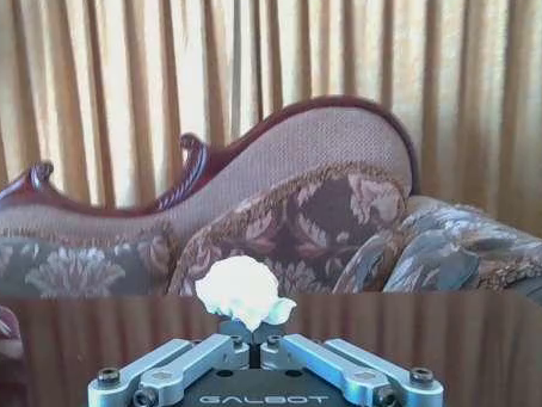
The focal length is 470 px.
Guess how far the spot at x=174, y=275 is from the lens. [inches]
58.6
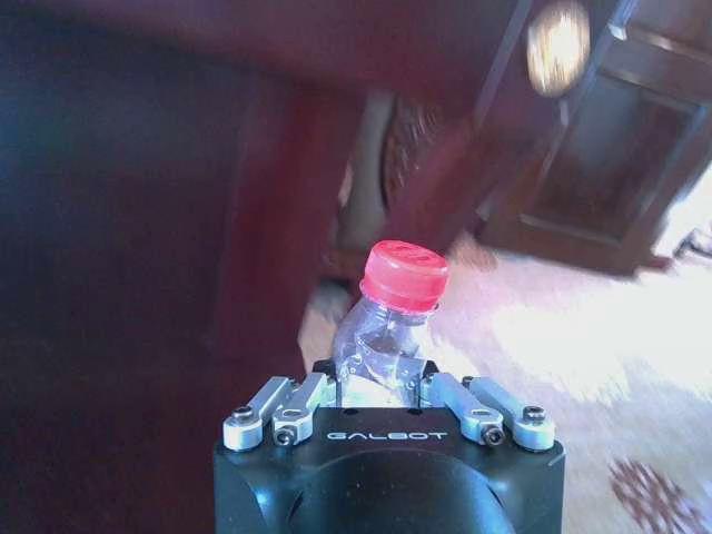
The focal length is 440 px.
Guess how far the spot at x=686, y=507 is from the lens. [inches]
37.3
